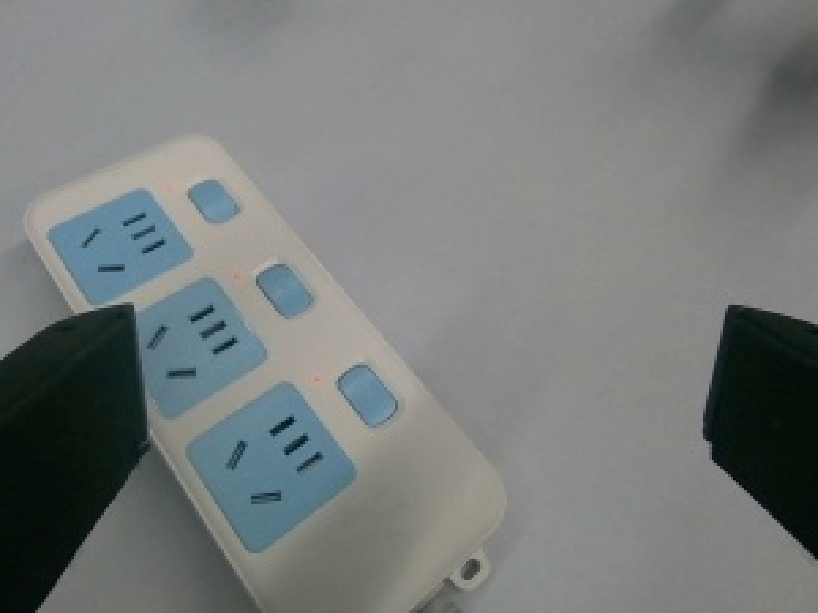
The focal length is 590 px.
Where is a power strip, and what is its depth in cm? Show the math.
Position in the image: (339, 483)
Edge pixels: (161, 454), (367, 322)
Span in pixels = sqrt((367 - 161)**2 + (454 - 322)**2) = 245 px
Actual span ~ 7.0 cm
Distance from the camera = focal length * actual span / span in pixels = 590 * 7.0 / 245 = 16.9 cm
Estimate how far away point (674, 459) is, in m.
0.205
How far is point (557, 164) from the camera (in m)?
0.270
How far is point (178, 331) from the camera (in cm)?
17.4
